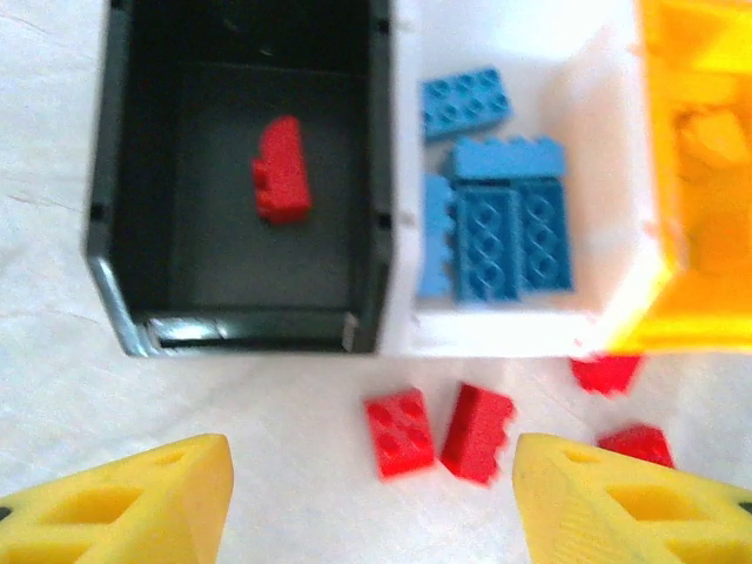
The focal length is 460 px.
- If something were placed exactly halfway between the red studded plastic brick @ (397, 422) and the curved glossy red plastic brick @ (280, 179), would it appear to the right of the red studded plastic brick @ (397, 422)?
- no
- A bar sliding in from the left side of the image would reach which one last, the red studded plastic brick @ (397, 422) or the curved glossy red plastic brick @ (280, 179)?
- the red studded plastic brick
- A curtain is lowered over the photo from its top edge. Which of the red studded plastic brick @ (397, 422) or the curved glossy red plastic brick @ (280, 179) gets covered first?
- the curved glossy red plastic brick
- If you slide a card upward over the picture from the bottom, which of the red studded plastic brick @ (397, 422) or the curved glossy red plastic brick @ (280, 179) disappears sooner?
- the red studded plastic brick
